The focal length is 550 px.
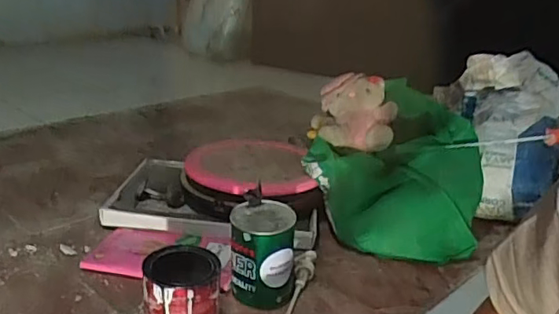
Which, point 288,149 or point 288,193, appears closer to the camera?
point 288,193

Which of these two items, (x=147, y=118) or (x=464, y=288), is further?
(x=147, y=118)

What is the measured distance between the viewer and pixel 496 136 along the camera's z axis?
3.778ft

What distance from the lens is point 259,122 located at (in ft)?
5.27

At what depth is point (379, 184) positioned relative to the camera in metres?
1.04

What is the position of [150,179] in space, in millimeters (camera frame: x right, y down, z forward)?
(-267, 46, 1113)

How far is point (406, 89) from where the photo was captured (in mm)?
1118

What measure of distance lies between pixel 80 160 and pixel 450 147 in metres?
0.86

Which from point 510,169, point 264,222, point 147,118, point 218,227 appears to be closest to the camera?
point 264,222

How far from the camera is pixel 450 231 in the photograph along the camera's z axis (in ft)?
3.23

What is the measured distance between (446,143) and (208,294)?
2.003 ft

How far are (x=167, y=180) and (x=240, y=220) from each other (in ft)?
1.25

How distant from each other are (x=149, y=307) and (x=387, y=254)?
46.2 cm

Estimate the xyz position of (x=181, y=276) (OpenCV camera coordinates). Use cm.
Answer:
(-14.3, 17.5, 78.3)

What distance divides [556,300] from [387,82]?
81.4cm

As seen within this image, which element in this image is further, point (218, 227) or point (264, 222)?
point (218, 227)

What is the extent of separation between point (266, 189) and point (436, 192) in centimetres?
31.2

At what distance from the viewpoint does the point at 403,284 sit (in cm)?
91.1

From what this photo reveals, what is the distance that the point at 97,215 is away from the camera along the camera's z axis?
40.44 inches

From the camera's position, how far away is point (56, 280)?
85.5 cm

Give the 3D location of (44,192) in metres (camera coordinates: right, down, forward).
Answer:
(-0.498, 0.076, 1.129)

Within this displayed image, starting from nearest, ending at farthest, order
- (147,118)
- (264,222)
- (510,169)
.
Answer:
(264,222) → (510,169) → (147,118)

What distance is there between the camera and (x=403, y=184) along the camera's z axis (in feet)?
3.38
